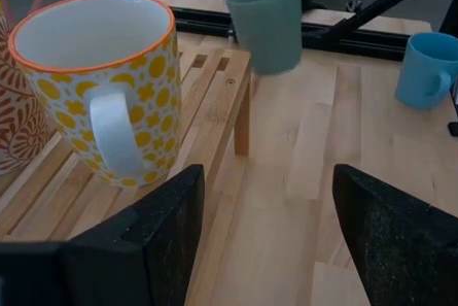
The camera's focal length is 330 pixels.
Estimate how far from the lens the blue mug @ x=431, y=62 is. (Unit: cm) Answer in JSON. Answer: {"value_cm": 47.8}
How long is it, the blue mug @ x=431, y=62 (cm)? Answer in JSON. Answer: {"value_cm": 12.0}
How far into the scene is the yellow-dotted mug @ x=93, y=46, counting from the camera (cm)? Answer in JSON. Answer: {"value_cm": 20.7}
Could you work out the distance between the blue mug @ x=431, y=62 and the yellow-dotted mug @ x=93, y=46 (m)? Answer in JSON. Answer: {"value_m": 0.458}
